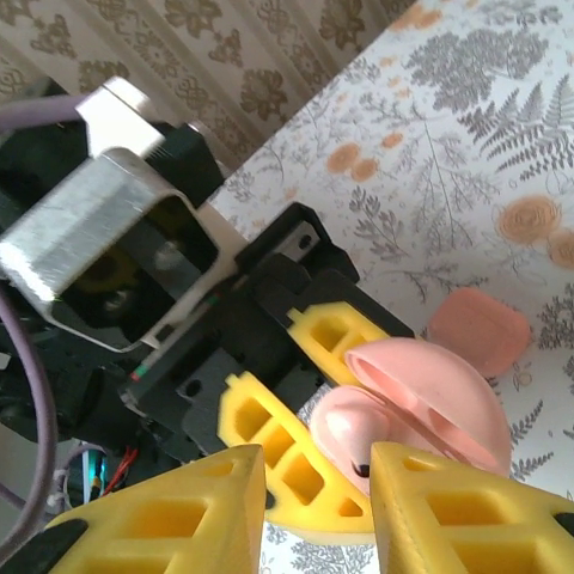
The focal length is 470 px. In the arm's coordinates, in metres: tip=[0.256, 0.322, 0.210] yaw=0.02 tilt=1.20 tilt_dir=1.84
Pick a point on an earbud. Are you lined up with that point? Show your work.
Earbud: pixel (354, 427)
Going straight down, the gripper lands: below the picture
Gap right in the picture ≈ -0.001 m
Gap up in the picture ≈ 0.014 m
Picture right, in the arm's axes = (cos(yaw), sin(yaw)) = (cos(0.02), sin(0.02)) = (1.000, 0.020)
Picture up, in the arm's axes = (-sin(yaw), cos(yaw)) = (-0.020, 1.000)
Move = gap right * picture right + gap up * picture up = -0.001 * (1.000, 0.020) + 0.014 * (-0.020, 1.000) = (-0.001, 0.014) m
New position = tip + move = (0.256, 0.322) + (-0.001, 0.014) = (0.255, 0.336) m
Distance to move = sqrt((-0.001)^2 + 0.014^2) = 0.014 m
Lined up (within 0.02 m)? 0.014 < 0.02, so yes
